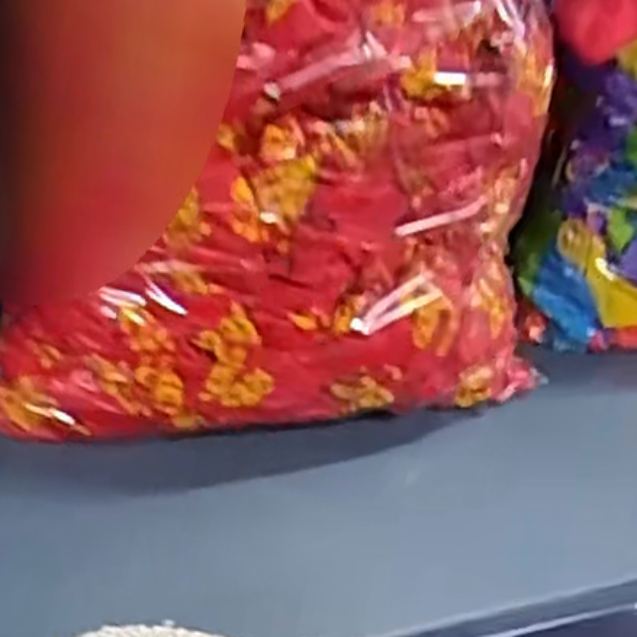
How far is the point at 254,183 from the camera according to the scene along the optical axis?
479 mm

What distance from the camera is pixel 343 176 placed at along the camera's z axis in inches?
19.65

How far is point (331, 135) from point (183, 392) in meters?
0.131

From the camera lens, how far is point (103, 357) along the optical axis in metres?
0.498

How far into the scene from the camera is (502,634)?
1.547 feet

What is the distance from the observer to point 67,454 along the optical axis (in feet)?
1.699

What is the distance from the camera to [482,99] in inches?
20.40

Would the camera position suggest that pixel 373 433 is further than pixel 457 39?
Yes

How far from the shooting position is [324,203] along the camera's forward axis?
19.73 inches

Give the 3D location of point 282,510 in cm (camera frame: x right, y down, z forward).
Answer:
(-1.8, 9.3, 52.4)

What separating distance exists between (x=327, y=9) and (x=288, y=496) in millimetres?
218

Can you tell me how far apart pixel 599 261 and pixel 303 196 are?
22.6 cm

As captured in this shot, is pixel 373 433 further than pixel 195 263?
Yes

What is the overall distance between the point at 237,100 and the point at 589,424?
0.278m

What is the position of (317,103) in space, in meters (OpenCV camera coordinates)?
(-0.002, -0.088, 0.479)

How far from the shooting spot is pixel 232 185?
476mm

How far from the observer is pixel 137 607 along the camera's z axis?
498mm

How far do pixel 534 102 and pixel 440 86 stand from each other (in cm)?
6.1

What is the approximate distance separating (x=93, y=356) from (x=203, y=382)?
0.052 m

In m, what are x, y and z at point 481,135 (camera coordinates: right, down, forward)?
(0.072, -0.081, 0.527)
